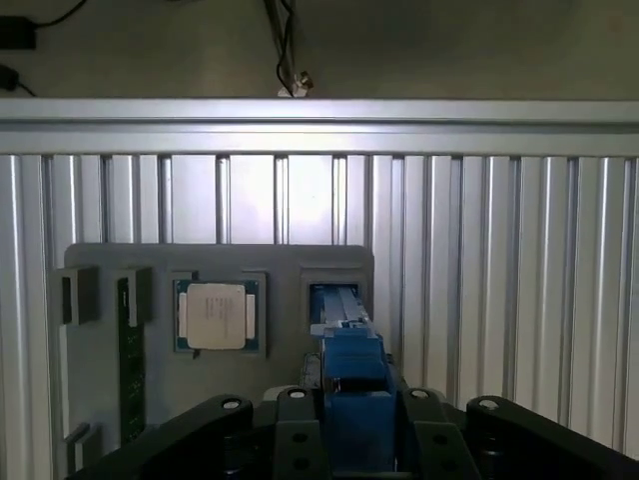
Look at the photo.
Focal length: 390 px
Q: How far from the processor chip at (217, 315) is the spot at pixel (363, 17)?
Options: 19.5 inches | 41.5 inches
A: 41.5 inches
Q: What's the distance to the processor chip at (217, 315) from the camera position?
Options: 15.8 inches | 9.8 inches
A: 9.8 inches
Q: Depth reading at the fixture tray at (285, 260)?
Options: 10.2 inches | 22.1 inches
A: 10.2 inches
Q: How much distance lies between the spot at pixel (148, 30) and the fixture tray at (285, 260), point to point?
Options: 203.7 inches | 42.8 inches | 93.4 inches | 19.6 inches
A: 42.8 inches
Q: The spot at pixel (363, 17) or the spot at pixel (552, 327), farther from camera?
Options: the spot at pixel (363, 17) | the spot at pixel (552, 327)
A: the spot at pixel (363, 17)
